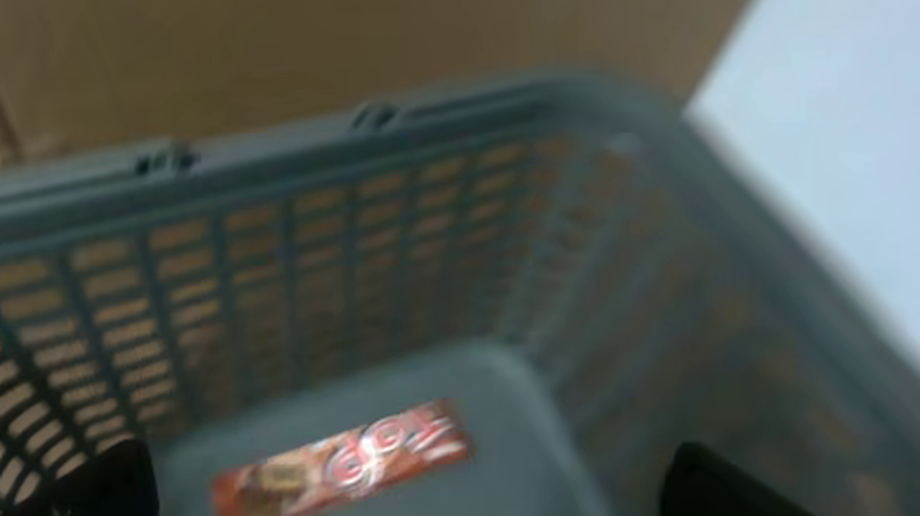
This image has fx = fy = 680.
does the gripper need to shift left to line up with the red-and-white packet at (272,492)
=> Yep.
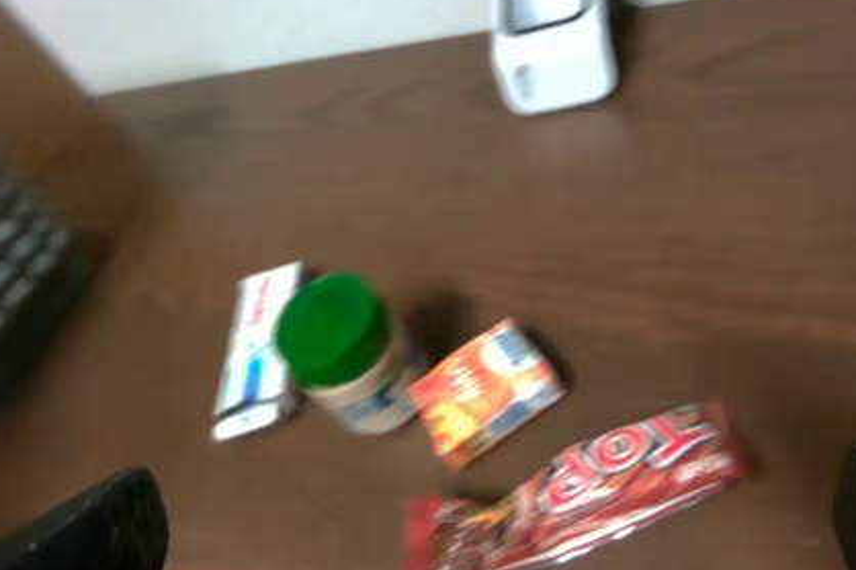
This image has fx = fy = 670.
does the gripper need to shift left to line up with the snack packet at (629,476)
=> Nope.
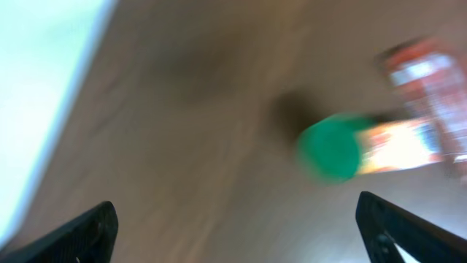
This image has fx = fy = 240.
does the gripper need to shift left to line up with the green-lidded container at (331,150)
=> Nope.
